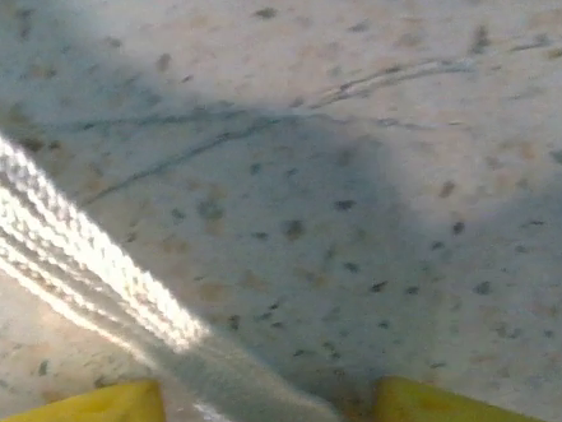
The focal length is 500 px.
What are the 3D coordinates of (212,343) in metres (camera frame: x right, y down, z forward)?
(-0.012, 0.023, 0.086)

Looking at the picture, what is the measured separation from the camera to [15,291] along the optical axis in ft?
0.26

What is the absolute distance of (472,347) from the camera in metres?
0.09

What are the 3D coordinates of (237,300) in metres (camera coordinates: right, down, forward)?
(-0.007, 0.015, 0.084)

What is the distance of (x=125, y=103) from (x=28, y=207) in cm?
2.3

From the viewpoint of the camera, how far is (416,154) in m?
0.08

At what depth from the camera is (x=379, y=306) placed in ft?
0.29

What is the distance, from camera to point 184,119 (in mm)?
75

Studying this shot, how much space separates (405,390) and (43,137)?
0.231 ft

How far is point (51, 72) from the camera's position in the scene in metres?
0.07

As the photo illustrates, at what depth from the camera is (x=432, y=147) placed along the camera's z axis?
0.08 metres

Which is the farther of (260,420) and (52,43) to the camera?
(260,420)

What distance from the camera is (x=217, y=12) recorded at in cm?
7.2

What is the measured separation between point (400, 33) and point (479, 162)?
2.5 cm

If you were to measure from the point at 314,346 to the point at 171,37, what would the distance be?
0.185 ft

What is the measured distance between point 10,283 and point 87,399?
0.075 ft

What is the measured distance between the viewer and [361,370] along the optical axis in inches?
3.57

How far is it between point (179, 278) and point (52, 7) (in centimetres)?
4.5

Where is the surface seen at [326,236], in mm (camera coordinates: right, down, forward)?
(8, 4, 83)
